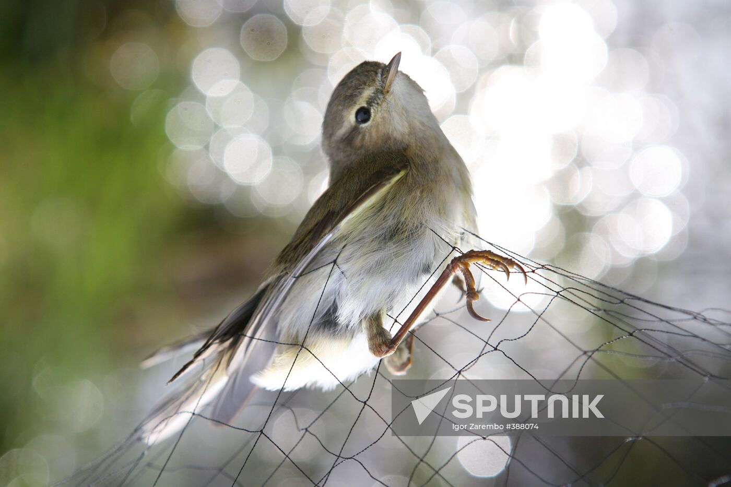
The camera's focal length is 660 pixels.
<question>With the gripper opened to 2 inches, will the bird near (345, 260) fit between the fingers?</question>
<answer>Yep</answer>
